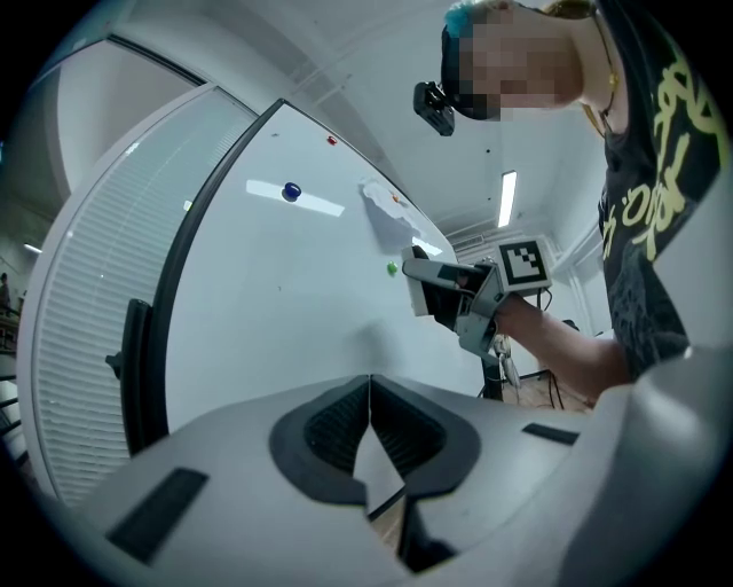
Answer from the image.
Depth ordering question: the spot at (225, 264) in front of the spot at (510, 211) relative to the camera? Reply YES or NO. YES
Quick one: depth of the spot at (234, 167)? Estimated at 0.183 m.
Next, the distance between the spot at (462, 147) and the spot at (225, 264). Best guess: 3.780 m.
For the spot at (424, 423) and the spot at (462, 147), whose distance to the camera is larger? That would be the spot at (462, 147).
What's the camera depth reading for the spot at (486, 167)? The depth is 2.597 m.
Please verify whether the lens is less than 0.21 m from the spot at (341, 195). Reply YES or NO. NO
